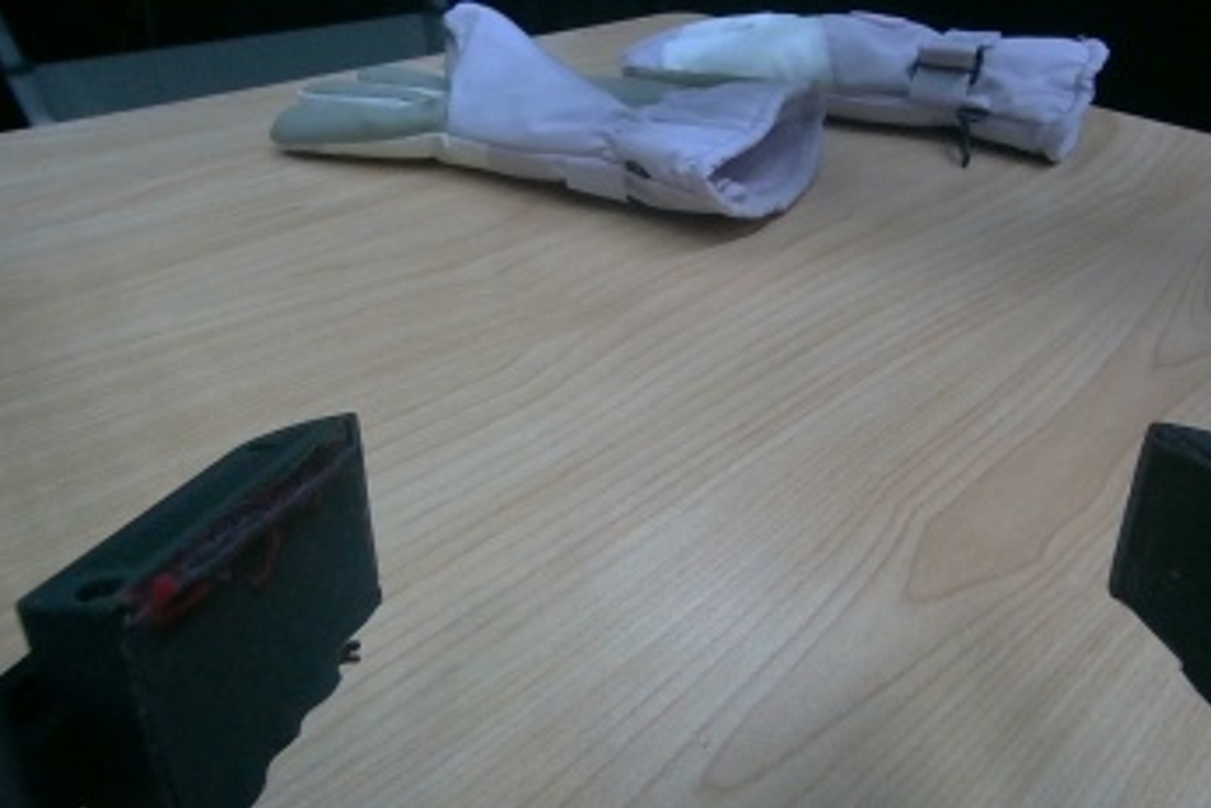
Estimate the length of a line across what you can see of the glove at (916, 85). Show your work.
Physical size ≈ 23.7 cm
Endpoints: (624, 52), (1087, 105)
Apparent size = sqrt((1087 - 624)^2 + (105 - 52)^2) = 466 px
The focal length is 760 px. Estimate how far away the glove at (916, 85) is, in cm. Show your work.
Depth = focal length * physical size / apparent size = 760 * 23.7 / 466 = 38.7 cm
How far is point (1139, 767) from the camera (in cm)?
13.1
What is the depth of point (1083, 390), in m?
0.217
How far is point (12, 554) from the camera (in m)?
0.165
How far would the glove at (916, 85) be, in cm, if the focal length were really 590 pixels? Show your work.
Depth = focal length * physical size / apparent size = 590 * 23.7 / 466 = 30.0 cm
